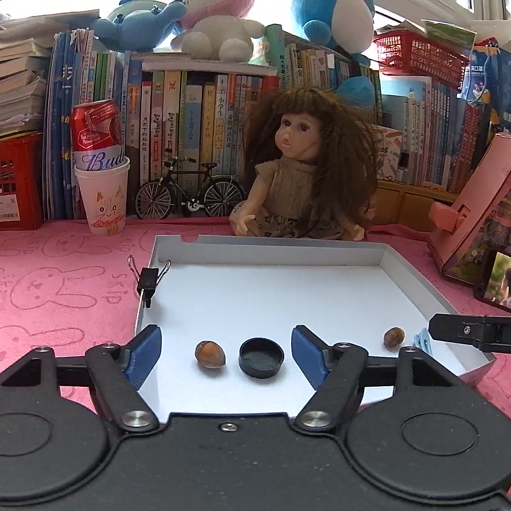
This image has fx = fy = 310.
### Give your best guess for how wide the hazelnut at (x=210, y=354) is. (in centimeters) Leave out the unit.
2

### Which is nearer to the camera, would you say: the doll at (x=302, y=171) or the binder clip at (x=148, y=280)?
binder clip

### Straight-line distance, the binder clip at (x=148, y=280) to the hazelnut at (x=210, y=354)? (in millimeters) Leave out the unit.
84

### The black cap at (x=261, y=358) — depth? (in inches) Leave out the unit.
9

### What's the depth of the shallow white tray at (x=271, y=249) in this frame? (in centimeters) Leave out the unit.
35

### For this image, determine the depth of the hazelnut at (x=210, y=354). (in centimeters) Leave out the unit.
21

